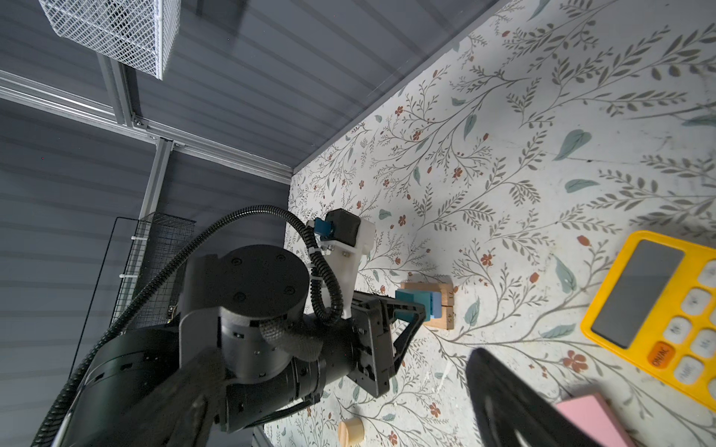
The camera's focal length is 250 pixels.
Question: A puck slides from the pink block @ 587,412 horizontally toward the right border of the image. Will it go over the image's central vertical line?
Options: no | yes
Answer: no

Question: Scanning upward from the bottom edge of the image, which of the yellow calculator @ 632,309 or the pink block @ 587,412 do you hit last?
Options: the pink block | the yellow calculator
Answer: the yellow calculator

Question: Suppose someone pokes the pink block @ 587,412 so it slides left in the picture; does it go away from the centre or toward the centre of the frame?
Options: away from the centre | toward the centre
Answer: toward the centre

